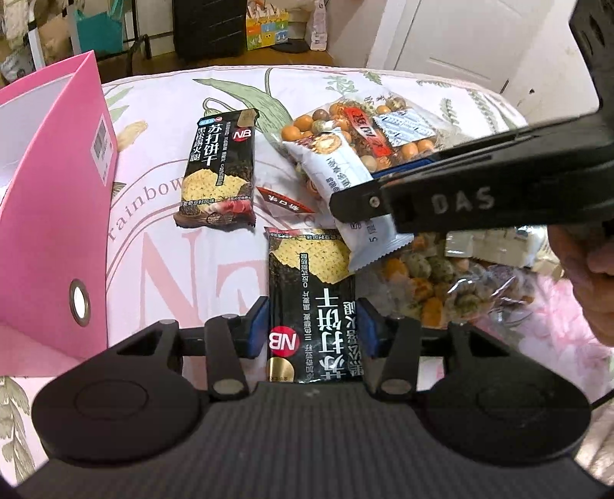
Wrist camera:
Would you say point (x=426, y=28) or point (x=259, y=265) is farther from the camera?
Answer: point (x=426, y=28)
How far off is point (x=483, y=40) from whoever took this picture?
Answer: about 101.2 cm
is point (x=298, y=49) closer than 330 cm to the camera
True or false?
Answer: true
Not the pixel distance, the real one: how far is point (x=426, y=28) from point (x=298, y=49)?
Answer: about 73.1 cm
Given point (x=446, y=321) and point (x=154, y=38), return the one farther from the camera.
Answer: point (x=154, y=38)
